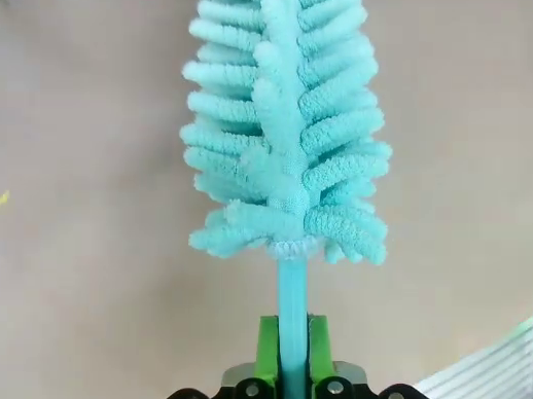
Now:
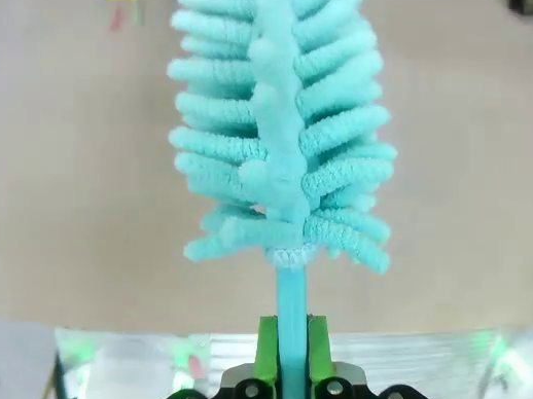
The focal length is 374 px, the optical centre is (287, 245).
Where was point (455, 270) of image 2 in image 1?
[428, 298]
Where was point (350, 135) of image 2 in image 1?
moved
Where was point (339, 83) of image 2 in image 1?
moved
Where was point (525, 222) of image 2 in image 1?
[499, 192]
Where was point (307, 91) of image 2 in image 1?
moved
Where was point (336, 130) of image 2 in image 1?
moved
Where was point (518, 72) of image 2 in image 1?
[393, 10]
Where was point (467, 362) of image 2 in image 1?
[513, 347]
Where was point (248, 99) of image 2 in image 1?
moved
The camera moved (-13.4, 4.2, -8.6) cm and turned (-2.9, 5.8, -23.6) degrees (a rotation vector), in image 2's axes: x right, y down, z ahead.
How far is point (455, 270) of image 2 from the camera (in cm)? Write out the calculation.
Same point in image 1: (428, 298)
Lens distortion: too large to triangulate
Depth ≈ 42.2 cm
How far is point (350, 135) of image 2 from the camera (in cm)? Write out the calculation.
Same point in image 1: it moved, so can't triangulate
Depth ≈ 11.3 cm
